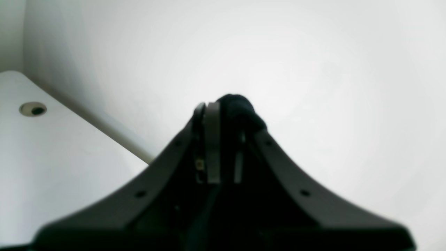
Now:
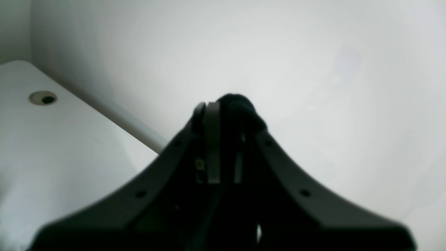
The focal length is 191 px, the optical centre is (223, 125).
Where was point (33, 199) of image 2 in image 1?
[19, 212]
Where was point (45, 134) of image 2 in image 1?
[33, 145]
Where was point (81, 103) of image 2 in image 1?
[71, 114]
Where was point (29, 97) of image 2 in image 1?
[19, 109]
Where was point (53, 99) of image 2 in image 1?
[42, 110]
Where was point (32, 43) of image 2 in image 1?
[24, 53]
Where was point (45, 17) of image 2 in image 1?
[38, 28]
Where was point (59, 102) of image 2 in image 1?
[49, 113]
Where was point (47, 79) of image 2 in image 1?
[38, 90]
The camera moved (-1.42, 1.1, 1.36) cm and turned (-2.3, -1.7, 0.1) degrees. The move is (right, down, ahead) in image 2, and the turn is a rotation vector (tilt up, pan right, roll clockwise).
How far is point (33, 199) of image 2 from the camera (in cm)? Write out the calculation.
Same point in image 1: (19, 212)
Lens distortion: too large to triangulate
Depth ≈ 39.4 cm
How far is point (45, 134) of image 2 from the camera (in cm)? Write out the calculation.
Same point in image 1: (33, 145)
Lens distortion: small
With the camera's turn undone = (33, 145) rotated by (2.3, 1.7, -0.1) degrees = (45, 137)
Shift in y = 137 − 134 = 3 px, too small to triangulate
Depth ≈ 50.0 cm
